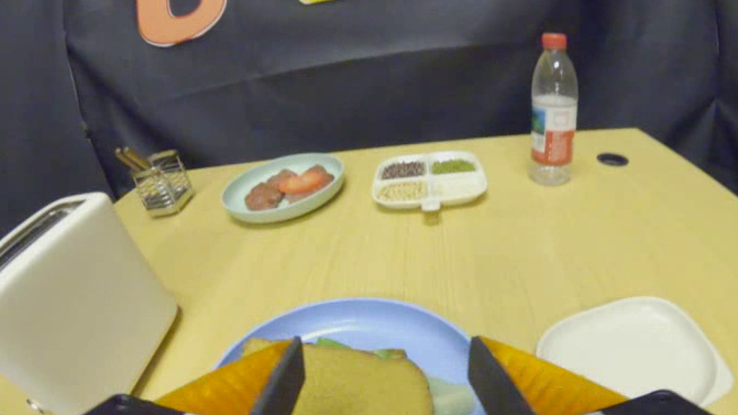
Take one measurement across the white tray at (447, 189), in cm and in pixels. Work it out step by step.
Physical span ~ 16.2 cm
Edge pixels: (372, 187), (485, 176)
Span in the image = sqrt((485 - 372)**2 + (187 - 176)**2) = 114 px
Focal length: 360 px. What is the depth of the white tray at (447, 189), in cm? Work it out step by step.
Distance = focal length * physical span / span in the image = 360 * 16.2 / 114 = 51.2 cm
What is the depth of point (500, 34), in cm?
68.2
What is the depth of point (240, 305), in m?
0.316
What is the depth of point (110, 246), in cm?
22.7
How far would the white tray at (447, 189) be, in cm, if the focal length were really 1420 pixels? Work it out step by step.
Distance = focal length * physical span / span in the image = 1420 * 16.2 / 114 = 201.8 cm
